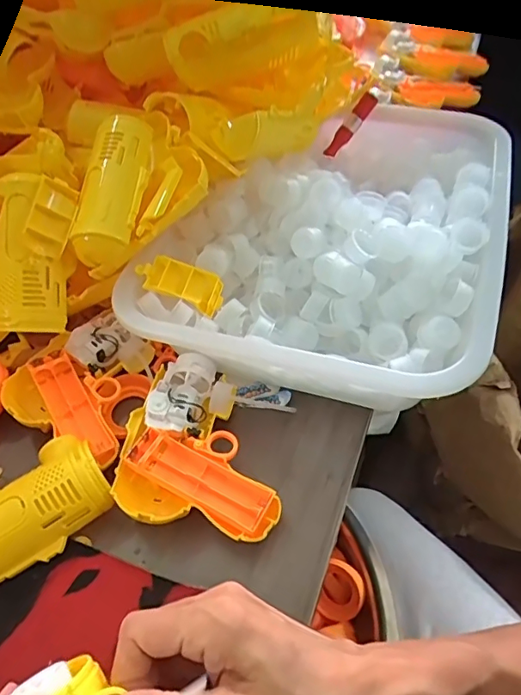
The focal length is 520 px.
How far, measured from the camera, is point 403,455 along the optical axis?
29.64 inches

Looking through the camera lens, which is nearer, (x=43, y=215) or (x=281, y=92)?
(x=43, y=215)

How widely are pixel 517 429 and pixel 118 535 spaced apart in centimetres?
40.3

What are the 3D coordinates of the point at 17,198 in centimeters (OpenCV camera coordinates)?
(-19.4, -11.9, 41.7)

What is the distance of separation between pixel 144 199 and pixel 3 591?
31.5cm

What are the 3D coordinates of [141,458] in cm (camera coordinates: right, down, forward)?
(-8.9, 8.3, 39.1)

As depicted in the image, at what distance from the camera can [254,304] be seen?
45.1 centimetres

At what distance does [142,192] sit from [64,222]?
69mm

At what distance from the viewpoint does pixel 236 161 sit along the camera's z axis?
1.574 ft

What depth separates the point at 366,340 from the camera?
42.6 cm

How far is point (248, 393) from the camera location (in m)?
0.46

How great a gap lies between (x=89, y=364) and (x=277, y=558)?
22.5 centimetres

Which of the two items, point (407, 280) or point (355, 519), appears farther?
point (355, 519)

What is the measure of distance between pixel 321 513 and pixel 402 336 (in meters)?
0.15

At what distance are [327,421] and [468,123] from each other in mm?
370

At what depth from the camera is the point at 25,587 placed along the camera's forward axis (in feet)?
1.21

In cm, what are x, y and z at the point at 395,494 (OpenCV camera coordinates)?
(19.4, 21.1, 75.3)

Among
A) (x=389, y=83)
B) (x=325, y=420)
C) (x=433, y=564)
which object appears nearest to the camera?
(x=325, y=420)

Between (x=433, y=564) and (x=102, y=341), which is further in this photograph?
(x=433, y=564)

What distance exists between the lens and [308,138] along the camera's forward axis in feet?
1.75

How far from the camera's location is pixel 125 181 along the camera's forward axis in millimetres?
436

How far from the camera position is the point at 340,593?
1.770ft

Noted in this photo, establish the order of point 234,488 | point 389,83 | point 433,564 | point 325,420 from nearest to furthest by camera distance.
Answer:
point 234,488
point 325,420
point 433,564
point 389,83
